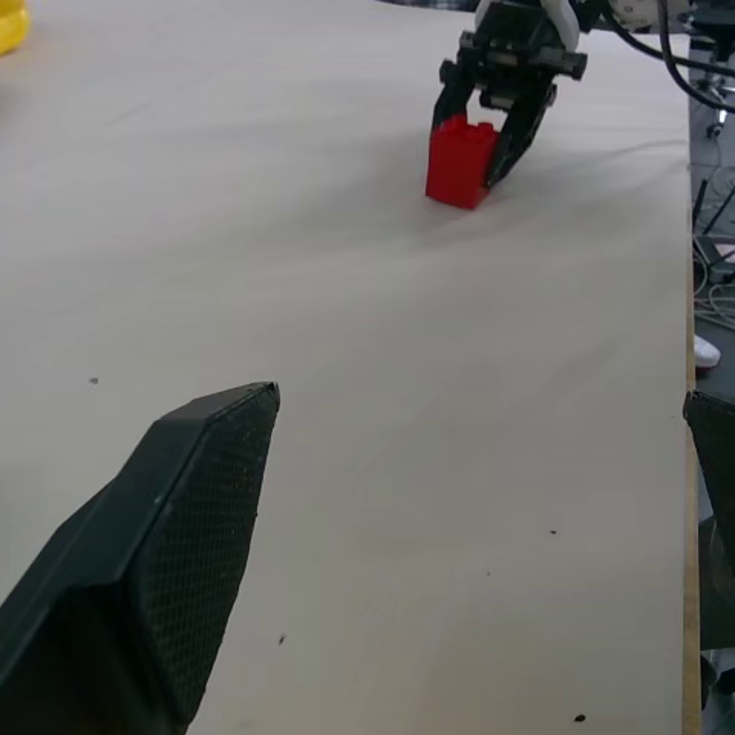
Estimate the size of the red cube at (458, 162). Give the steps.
True span: about 4.6 cm
Edges: (449, 204), (468, 122)
Apparent span = sqrt((468 - 449)^2 + (204 - 122)^2) = 84 px
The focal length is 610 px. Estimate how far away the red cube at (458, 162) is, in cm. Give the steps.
Distance = focal length * true span / apparent span = 610 * 4.6 / 84 = 33.4 cm
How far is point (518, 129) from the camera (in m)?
0.353
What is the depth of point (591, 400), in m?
0.231
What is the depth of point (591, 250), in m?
0.316
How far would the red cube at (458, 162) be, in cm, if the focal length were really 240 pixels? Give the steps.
Distance = focal length * true span / apparent span = 240 * 4.6 / 84 = 13.1 cm
